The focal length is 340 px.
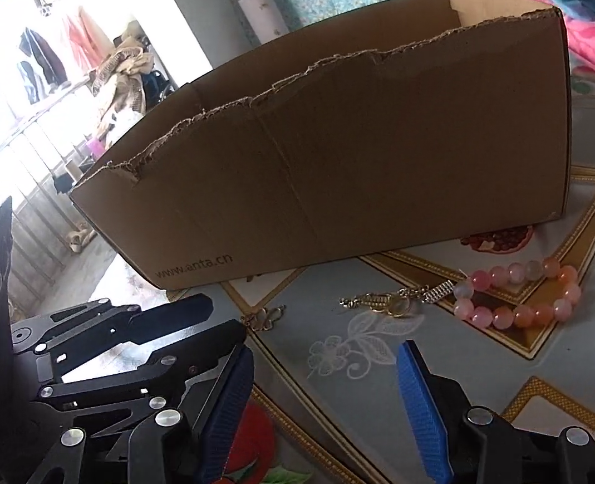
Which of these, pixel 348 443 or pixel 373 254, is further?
pixel 373 254

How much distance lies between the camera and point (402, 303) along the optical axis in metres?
0.161

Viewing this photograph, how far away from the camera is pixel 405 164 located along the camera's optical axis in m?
0.147

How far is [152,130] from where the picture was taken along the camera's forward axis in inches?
11.23

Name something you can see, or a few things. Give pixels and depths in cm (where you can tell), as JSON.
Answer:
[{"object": "clothes rack", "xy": [42, 57]}, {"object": "chain", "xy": [385, 301]}, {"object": "brooch", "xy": [268, 317], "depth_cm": 19.5}]

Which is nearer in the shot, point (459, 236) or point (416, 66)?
point (416, 66)

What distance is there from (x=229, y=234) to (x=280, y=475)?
0.134 m

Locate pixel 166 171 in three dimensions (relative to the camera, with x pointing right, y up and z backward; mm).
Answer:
(-71, 38, -172)

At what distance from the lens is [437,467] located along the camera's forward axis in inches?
2.39

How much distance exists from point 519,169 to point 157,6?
203.9 cm

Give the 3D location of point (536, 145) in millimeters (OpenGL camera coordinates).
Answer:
(106, 46, -122)

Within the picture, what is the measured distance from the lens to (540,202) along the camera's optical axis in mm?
142

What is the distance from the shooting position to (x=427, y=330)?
0.144 meters

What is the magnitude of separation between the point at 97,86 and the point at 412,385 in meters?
2.478

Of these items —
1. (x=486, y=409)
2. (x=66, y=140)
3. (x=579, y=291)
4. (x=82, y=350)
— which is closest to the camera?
(x=486, y=409)

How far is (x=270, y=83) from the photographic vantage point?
13.16 inches

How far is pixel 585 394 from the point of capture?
0.086 m

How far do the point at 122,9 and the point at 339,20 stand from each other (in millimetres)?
2525
